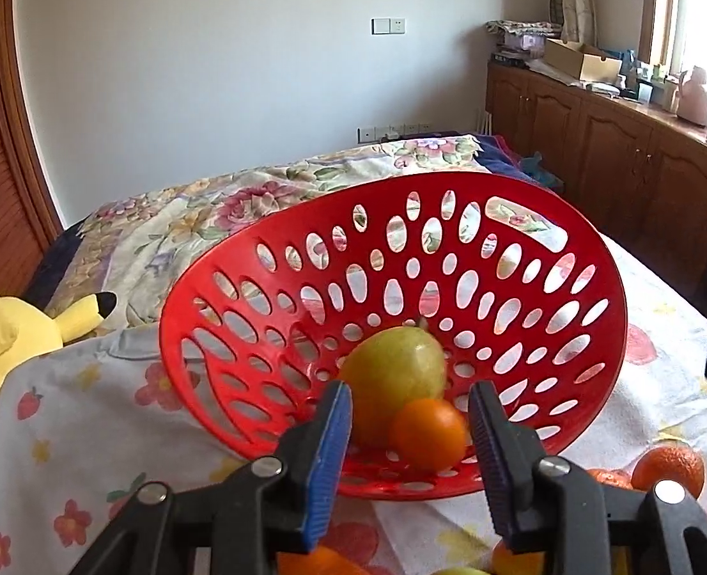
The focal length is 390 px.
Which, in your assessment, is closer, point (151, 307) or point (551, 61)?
point (151, 307)

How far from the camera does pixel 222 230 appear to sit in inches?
38.89

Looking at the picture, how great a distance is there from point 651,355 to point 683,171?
3.790 feet

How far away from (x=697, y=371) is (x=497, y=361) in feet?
0.589

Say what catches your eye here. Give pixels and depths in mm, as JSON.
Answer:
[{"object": "white cloth", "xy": [94, 443], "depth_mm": 227}, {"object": "yellow-green pear", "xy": [394, 373], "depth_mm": 191}, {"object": "small orange", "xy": [429, 433], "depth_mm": 144}, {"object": "floral quilt", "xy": [209, 213], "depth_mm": 1065}, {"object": "mandarin", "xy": [669, 469], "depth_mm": 138}, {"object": "red perforated basket", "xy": [541, 200], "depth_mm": 237}]

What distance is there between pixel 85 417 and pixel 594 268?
0.373 m

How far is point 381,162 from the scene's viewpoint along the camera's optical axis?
1.219 m

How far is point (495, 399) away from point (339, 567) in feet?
0.284

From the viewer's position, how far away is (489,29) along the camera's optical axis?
5.638ft

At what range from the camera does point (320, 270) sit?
0.943 ft

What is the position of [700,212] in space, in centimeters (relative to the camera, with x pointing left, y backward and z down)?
(-110.4, -88.3, -25.2)

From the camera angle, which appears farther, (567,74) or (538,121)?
(538,121)

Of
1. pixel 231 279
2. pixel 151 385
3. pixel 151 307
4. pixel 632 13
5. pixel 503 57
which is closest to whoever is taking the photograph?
pixel 231 279

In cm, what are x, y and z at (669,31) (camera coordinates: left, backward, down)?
(-138.1, -105.7, -120.4)

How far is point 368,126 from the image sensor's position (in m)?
1.984

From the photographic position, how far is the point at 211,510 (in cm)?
6.9

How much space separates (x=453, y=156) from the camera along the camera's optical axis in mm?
1229

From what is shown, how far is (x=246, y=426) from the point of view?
0.163 m
